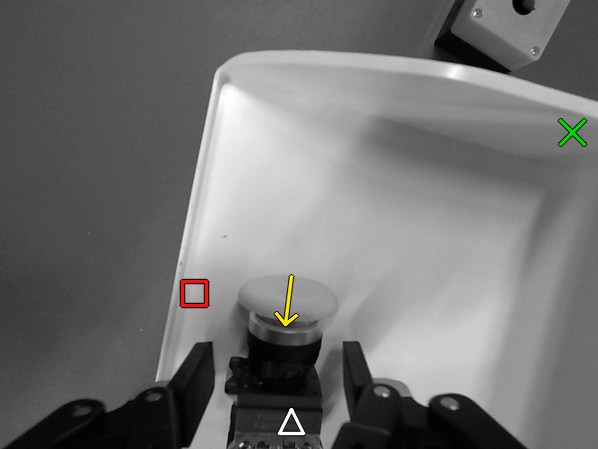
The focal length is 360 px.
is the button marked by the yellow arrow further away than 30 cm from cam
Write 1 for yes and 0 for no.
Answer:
0
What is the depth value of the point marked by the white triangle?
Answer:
around 13.3 cm
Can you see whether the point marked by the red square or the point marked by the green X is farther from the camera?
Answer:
the point marked by the red square
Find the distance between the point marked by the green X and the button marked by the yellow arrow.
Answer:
around 12.2 cm
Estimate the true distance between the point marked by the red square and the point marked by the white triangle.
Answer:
around 6.3 cm
